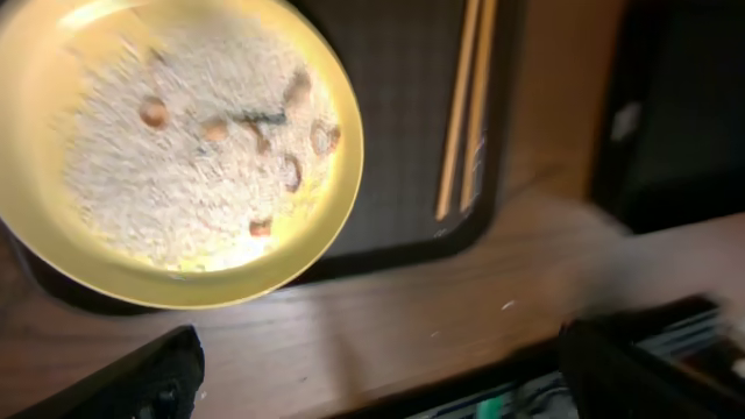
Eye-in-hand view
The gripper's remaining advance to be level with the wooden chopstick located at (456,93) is 0.194 metres.
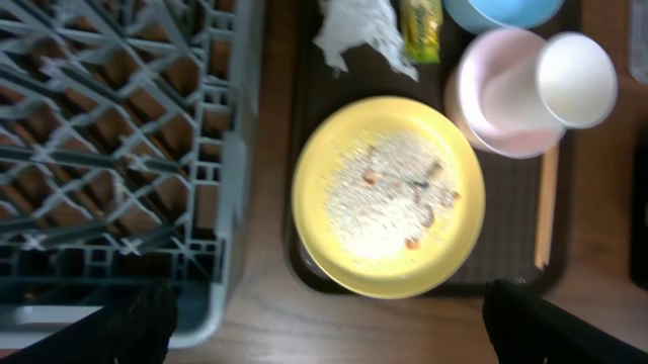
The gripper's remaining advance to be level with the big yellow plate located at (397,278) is 0.175 metres.
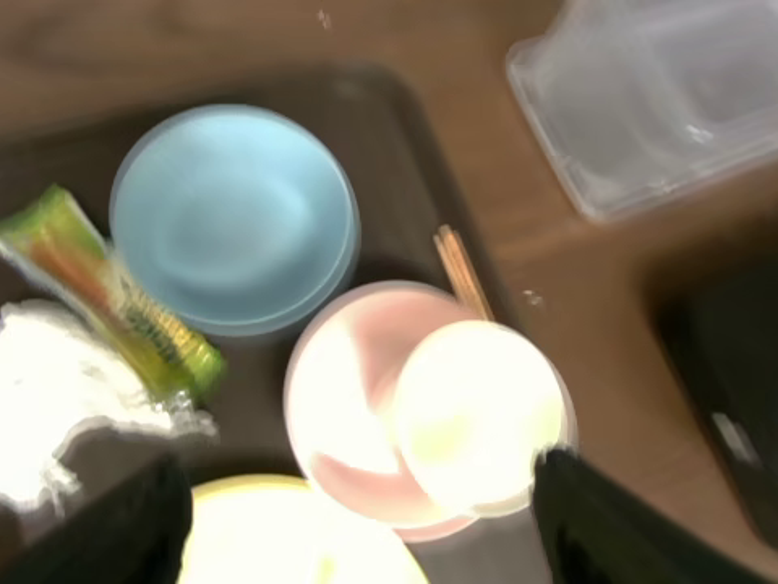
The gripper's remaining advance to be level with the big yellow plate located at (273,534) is 0.116 metres.
